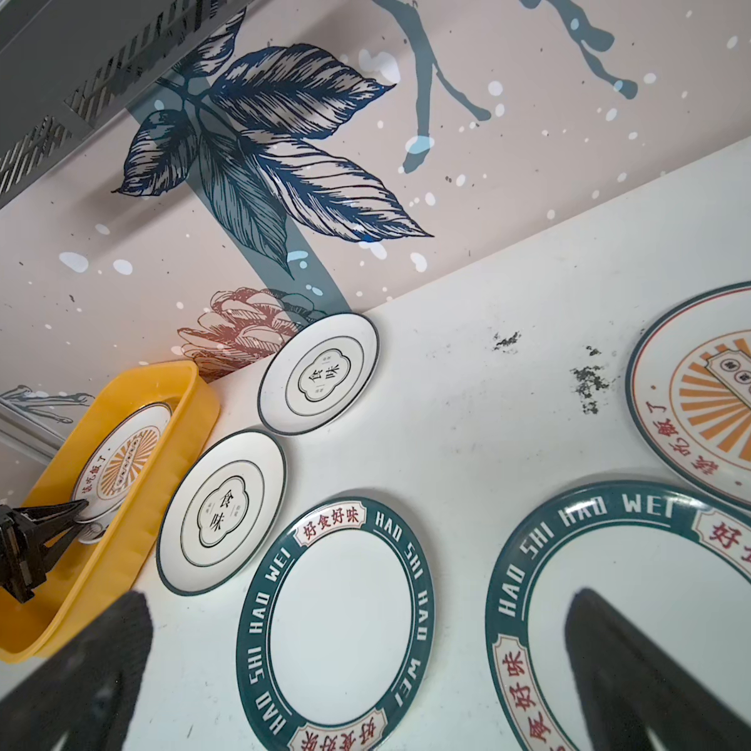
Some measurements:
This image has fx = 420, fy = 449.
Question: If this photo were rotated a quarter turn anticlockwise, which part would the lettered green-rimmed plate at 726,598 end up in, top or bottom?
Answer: top

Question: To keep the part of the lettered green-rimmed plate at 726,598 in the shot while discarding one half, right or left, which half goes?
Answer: left

